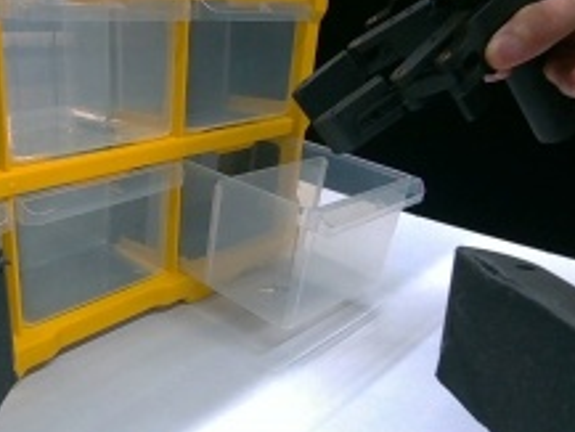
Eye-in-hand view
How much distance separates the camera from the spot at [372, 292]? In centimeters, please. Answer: 46.7 cm
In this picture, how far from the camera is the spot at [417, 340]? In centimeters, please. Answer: 41.1 cm
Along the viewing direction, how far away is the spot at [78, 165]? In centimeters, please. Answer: 29.3 cm
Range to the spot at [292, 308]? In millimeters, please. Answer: 342 mm
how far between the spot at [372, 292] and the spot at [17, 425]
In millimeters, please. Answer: 286 mm
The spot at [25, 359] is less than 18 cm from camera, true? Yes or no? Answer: No
